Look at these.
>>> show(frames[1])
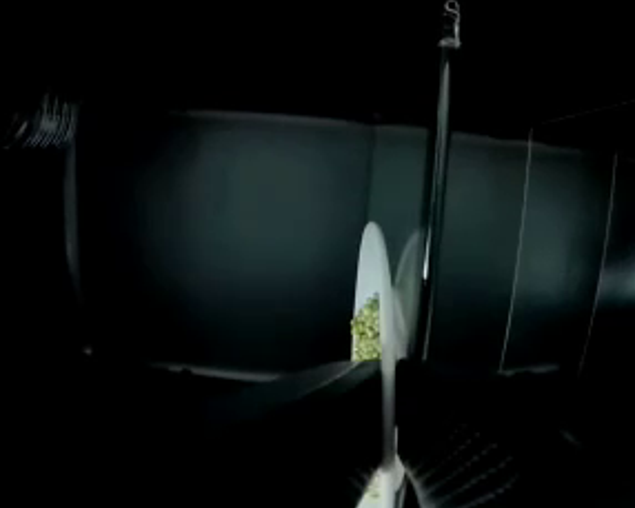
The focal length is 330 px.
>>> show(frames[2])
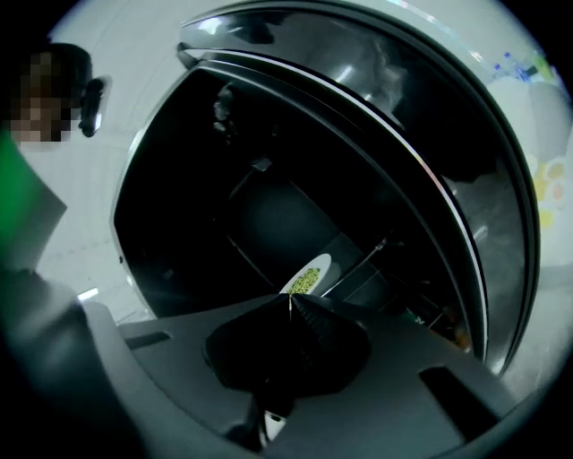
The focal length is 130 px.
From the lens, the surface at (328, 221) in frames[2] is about 363 millimetres away.
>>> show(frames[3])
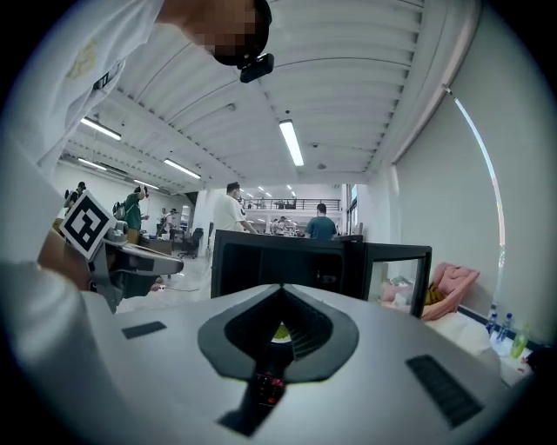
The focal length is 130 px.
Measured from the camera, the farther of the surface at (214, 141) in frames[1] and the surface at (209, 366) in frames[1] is the surface at (209, 366) in frames[1].
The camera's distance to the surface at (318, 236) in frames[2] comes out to 369 millimetres.
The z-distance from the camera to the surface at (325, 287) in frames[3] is 331 millimetres.
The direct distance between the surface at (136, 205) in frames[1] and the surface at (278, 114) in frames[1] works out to 177 millimetres.
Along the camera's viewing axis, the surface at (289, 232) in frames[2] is 385 millimetres out.
